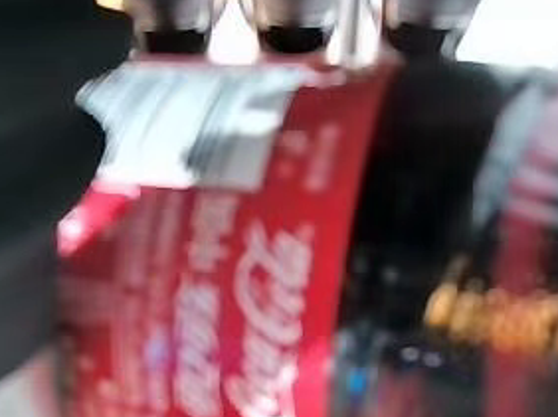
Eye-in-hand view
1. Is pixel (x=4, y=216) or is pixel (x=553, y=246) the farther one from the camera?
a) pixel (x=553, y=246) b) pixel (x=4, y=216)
a)
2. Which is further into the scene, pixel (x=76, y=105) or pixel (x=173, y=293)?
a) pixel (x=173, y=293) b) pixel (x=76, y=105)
a)
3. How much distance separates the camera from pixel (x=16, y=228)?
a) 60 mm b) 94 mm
a)
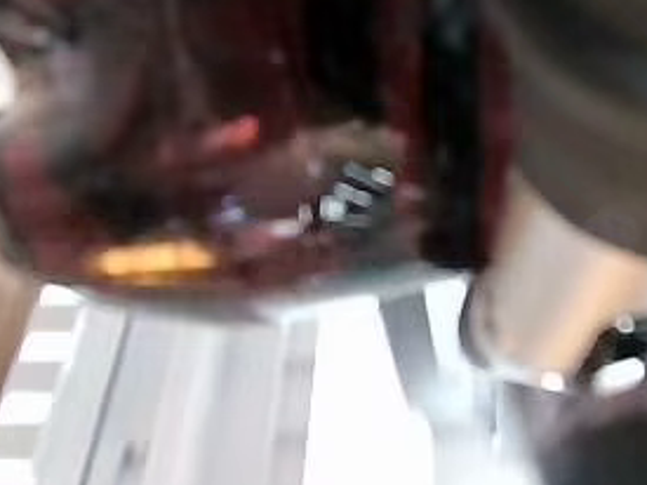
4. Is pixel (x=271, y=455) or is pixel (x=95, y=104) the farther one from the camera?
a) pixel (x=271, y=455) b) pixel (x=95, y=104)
a)
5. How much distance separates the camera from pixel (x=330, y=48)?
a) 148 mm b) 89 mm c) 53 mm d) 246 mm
b)
